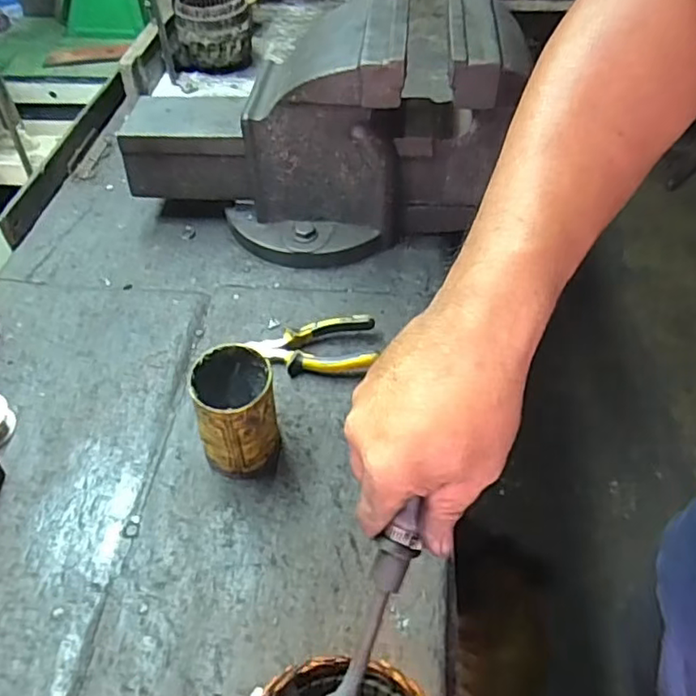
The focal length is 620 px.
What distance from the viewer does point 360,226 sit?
80.5 centimetres

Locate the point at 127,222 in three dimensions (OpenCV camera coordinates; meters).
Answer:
(-0.321, -0.185, 0.883)

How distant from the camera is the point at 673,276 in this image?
1922 millimetres

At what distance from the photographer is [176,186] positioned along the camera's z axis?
0.81 metres

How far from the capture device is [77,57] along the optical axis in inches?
51.91

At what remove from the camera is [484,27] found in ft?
2.13

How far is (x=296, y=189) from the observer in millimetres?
768

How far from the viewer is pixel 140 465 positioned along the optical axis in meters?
0.63

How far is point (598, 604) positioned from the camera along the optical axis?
4.395 feet

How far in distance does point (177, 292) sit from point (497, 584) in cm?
94.6

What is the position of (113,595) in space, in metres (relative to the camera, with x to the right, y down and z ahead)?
(-0.200, 0.208, 0.549)

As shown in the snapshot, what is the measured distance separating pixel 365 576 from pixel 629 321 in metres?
1.48

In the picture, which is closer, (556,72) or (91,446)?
(556,72)

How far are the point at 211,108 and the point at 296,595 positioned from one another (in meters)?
0.60

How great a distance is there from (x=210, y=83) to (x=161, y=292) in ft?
1.68

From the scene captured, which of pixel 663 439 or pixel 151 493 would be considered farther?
pixel 663 439

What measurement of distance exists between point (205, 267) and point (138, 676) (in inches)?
18.78

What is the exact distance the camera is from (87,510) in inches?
23.41

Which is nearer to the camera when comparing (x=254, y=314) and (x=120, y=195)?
(x=254, y=314)

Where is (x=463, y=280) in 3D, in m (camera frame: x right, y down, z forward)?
(0.061, -0.037, 0.329)

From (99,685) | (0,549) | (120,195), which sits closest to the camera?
(99,685)

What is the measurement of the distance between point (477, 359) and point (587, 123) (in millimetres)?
134

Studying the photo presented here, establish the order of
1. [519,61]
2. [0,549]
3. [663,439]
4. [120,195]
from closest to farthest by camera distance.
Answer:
[0,549] < [519,61] < [120,195] < [663,439]
